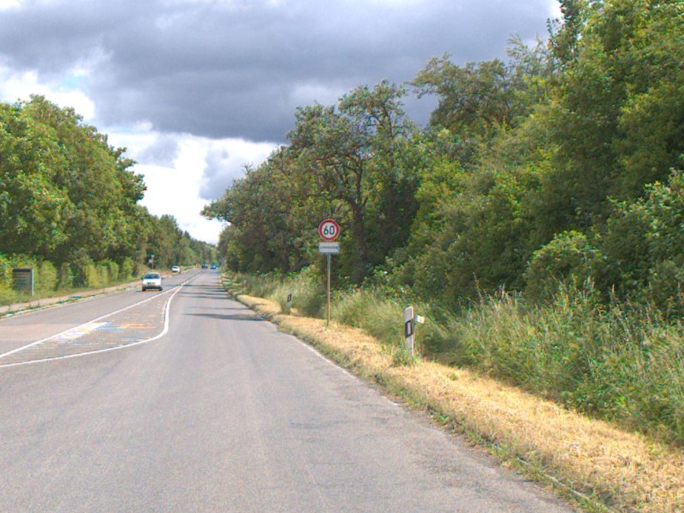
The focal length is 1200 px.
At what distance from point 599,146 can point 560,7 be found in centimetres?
439

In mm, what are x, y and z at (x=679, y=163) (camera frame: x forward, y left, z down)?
(20510, -5649, -1473)

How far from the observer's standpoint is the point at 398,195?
45.6m

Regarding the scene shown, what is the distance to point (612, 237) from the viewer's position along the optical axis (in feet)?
61.5

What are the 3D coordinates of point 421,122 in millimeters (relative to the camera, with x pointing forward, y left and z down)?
(44959, -2942, -4766)

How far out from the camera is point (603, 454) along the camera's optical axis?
9771 millimetres

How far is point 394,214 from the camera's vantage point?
46.0 m

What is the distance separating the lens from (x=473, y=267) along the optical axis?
29552mm

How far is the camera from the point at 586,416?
13379mm

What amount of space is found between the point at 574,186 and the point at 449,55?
26.6m

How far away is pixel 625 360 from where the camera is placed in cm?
1413

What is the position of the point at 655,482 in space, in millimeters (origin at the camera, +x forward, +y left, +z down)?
(8608, -2213, 1524)

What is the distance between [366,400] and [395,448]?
4.28 m

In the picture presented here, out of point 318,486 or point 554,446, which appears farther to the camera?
point 554,446

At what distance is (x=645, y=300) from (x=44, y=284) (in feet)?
218

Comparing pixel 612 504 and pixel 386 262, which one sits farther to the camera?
pixel 386 262

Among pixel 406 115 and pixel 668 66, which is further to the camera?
pixel 406 115

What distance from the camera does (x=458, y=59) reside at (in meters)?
49.7

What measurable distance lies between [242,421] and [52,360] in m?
8.99

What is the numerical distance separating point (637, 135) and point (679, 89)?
1.31 metres

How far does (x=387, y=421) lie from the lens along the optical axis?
42.8 feet

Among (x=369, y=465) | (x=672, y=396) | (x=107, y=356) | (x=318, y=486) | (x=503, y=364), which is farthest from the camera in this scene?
(x=107, y=356)

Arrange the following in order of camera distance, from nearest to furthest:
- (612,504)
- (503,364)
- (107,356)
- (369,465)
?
(612,504) → (369,465) → (503,364) → (107,356)
